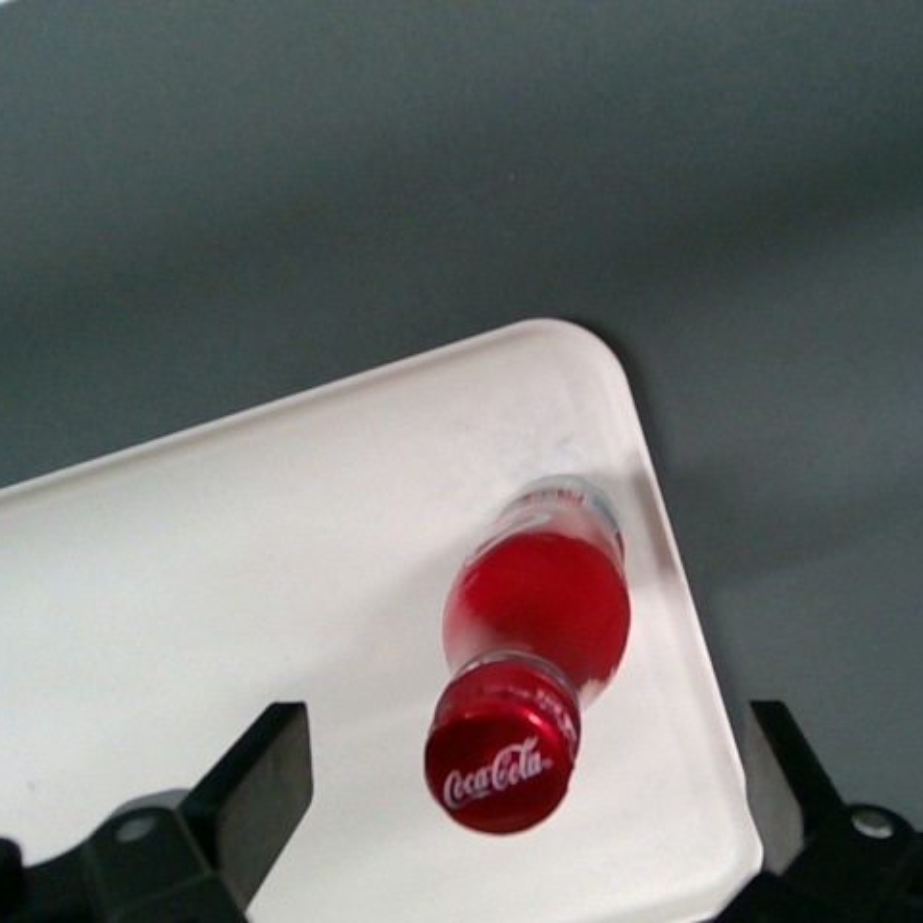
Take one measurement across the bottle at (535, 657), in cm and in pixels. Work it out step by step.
True size ≈ 4.7 cm
Edge pixels: (442, 619), (604, 685)
Size in pixels = √((604 − 442)² + (685 − 619)²) = 175 px
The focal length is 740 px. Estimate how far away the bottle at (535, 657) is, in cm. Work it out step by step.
Depth = focal length × true size ÷ size in pixels = 740 × 4.7 ÷ 175 = 19.9 cm
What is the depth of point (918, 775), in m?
0.316
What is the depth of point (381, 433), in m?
0.303
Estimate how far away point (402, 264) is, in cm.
29.6
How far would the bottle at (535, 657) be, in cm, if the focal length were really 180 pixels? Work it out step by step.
Depth = focal length × true size ÷ size in pixels = 180 × 4.7 ÷ 175 = 4.8 cm
